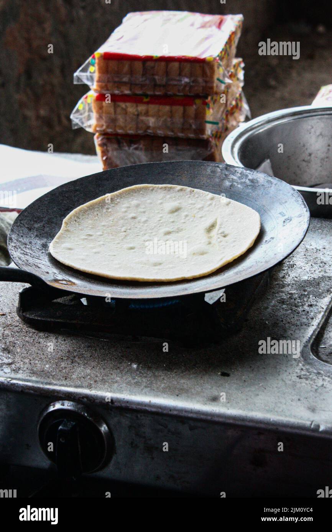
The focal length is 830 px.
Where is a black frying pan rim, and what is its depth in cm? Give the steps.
Pixel: (163, 284)
Endpoints: (10, 252), (306, 229)
Span in pixels = sqrt((306 - 10)^2 + (252 - 229)^2) = 297 px
Physical span ≈ 24.1 cm
Depth = focal length * physical span / span in pixels = 830 * 24.1 / 297 = 67.4 cm
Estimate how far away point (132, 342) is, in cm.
71.1
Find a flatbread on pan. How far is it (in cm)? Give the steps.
Pixel: (155, 234)
Endpoints: (51, 242), (259, 226)
Span in pixels = sqrt((259 - 51)^2 + (242 - 226)^2) = 209 px
Physical span ≈ 19.6 cm
Depth = focal length * physical span / span in pixels = 830 * 19.6 / 209 = 77.8 cm
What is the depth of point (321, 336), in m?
0.717
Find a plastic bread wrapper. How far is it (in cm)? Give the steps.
Pixel: (155, 114)
Endpoints: (70, 116), (232, 105)
Span in pixels = sqrt((232 - 70)^2 + (116 - 105)^2) = 162 px
Physical span ≈ 20.6 cm
Depth = focal length * physical span / span in pixels = 830 * 20.6 / 162 = 105.5 cm
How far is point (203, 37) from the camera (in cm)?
106.9
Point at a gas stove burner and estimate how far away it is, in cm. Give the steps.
Pixel: (145, 314)
Endpoints: (19, 316), (247, 312)
Span in pixels = sqrt((247 - 19)^2 + (316 - 312)^2) = 228 px
Physical span ≈ 19.5 cm
Depth = focal length * physical span / span in pixels = 830 * 19.5 / 228 = 71.0 cm
